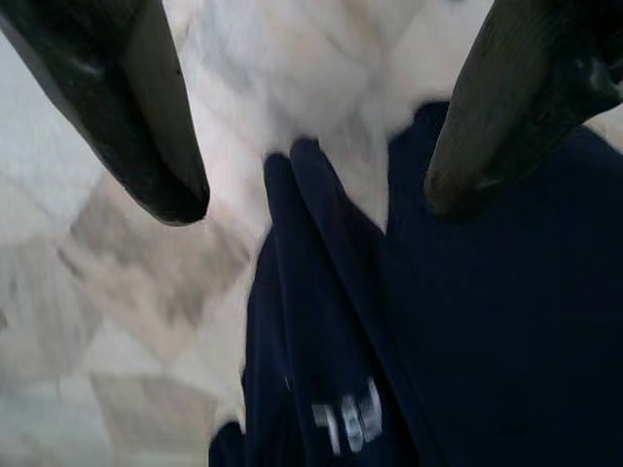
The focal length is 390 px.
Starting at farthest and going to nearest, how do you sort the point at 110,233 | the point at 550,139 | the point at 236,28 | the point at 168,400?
the point at 168,400, the point at 110,233, the point at 236,28, the point at 550,139

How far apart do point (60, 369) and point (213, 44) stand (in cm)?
76.5

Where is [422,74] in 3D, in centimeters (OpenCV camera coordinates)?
(18.8, -28.4, 65.8)

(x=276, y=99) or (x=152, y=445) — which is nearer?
(x=276, y=99)

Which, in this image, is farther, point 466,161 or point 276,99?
point 276,99

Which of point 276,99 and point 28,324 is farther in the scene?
point 28,324

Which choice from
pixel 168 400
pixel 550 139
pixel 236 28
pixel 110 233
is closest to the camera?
pixel 550 139

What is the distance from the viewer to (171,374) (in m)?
0.886

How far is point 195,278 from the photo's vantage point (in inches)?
30.89

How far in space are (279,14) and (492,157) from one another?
632 millimetres

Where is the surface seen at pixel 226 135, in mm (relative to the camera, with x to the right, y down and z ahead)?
(-149, -181, 665)

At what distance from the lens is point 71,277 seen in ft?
2.497

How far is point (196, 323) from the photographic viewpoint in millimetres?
833

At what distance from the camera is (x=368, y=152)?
0.706 meters

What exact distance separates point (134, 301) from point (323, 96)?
0.553 m

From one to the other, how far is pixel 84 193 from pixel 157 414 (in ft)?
1.866

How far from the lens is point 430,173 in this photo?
97mm

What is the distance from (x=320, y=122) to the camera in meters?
0.673

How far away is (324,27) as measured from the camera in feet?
2.009

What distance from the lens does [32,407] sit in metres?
0.892

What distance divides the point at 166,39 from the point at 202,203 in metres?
0.036

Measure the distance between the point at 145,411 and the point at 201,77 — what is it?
0.774 meters

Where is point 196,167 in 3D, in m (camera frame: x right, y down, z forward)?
(-0.028, -0.017, 0.091)
